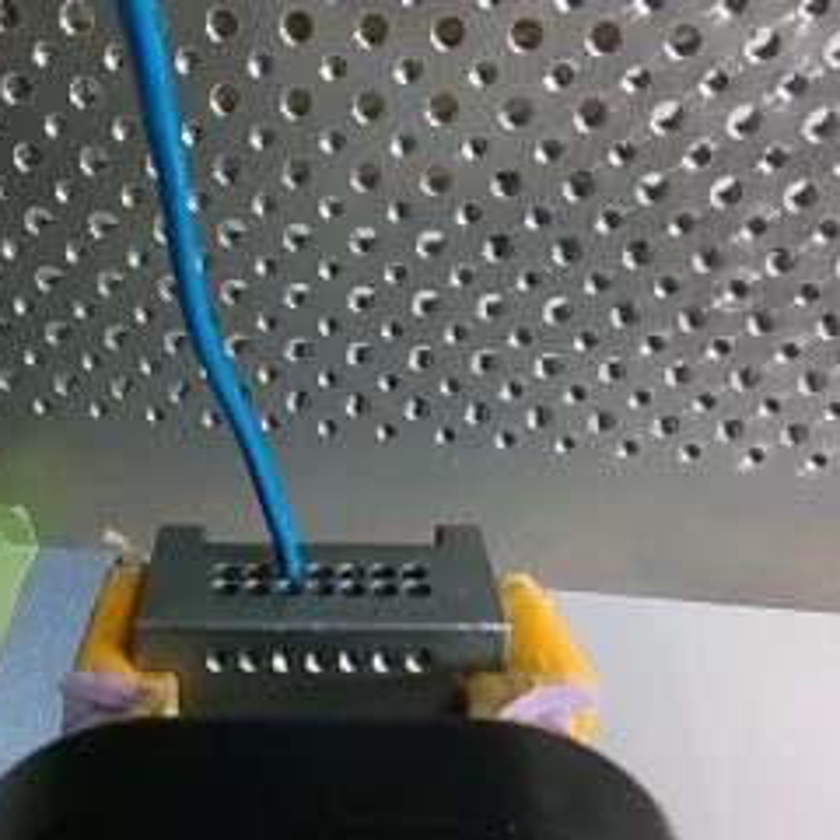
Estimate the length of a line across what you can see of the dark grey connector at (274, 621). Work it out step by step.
Real size ≈ 4.2 cm
Endpoints: (134, 621), (505, 621)
Size in the image = 505 − 134 = 371 px
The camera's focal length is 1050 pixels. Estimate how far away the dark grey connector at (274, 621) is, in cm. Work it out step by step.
Distance from the camera = focal length × real size / size in the image = 1050 × 4.2 / 371 = 11.9 cm
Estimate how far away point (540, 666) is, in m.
0.122
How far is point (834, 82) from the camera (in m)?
0.270
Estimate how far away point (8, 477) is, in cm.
38.5
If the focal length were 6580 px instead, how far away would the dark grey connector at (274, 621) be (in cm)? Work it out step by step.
Distance from the camera = focal length × real size / size in the image = 6580 × 4.2 / 371 = 74.5 cm
